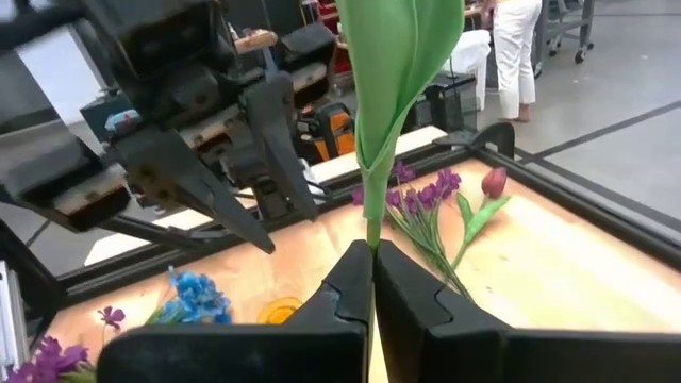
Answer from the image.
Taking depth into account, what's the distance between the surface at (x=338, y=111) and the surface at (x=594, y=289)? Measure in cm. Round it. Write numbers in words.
one hundred seventy-six centimetres
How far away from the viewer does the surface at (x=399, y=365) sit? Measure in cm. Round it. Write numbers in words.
eight centimetres
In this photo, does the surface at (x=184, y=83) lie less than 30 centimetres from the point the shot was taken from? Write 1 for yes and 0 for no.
1
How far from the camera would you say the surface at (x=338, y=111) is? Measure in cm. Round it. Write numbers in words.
one hundred ninety-nine centimetres
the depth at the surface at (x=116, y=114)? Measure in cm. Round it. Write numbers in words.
two hundred twenty-two centimetres
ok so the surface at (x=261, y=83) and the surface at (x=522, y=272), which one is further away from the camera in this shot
the surface at (x=522, y=272)
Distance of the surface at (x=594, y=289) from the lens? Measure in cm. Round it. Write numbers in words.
thirty-five centimetres
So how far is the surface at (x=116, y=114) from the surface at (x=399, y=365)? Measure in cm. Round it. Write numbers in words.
two hundred sixty-seven centimetres
